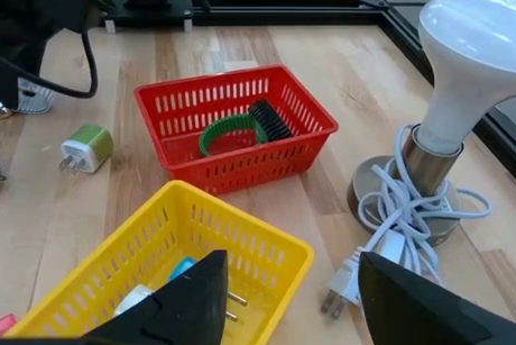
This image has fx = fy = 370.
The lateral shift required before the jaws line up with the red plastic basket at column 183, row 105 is 0.085 m left.
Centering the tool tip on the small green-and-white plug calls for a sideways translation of 0.159 m left.
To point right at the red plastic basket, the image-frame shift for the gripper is up.
